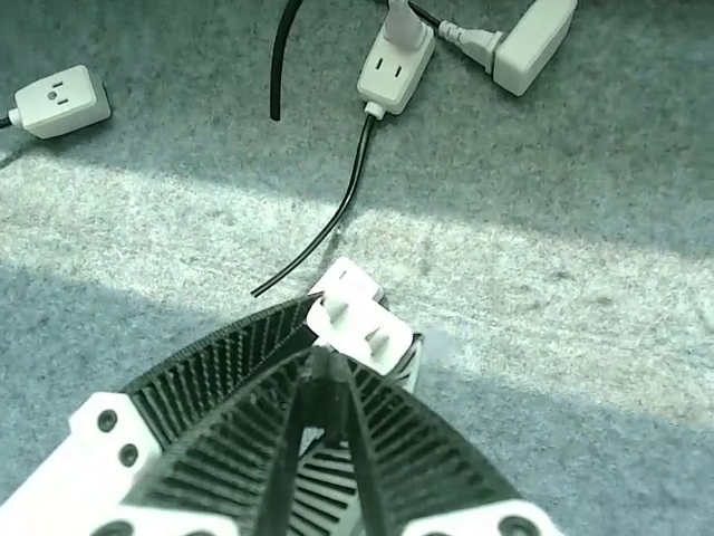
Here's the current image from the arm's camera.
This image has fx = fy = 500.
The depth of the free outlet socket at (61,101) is 11.6 in.
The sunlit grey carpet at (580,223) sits 10.6 in from the camera.
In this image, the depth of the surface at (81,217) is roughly 11.9 in.
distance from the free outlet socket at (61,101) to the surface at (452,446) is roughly 12.2 in
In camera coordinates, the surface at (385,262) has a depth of 11.1 in.
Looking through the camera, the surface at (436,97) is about 11.2 in away.
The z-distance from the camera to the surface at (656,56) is 10.8 in.
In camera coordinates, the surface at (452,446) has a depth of 3.7 in.
